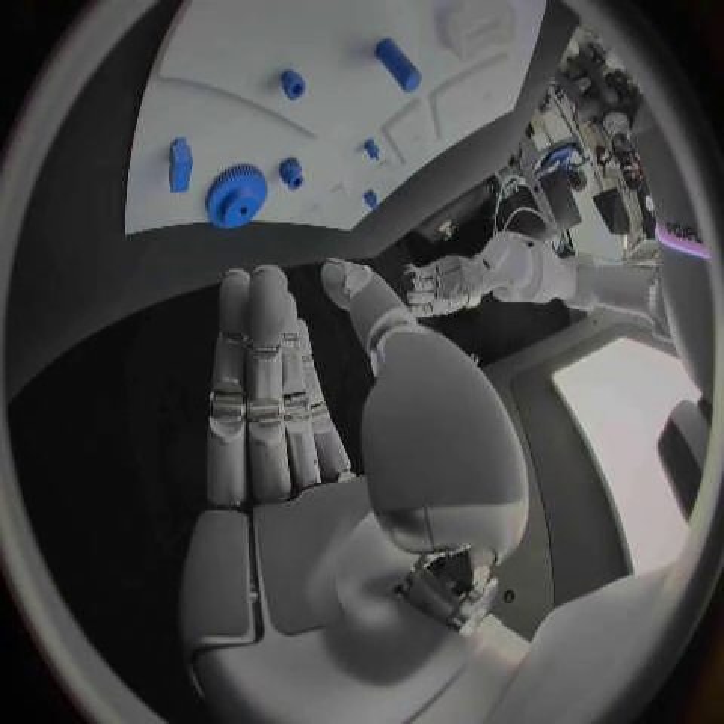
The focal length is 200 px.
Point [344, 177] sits 0.231 metres from the camera.
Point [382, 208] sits 0.407 metres from the camera.
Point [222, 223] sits 0.153 metres from the camera.
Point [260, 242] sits 0.264 metres from the camera.
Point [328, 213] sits 0.296 metres from the camera.
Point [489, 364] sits 2.388 metres from the camera.
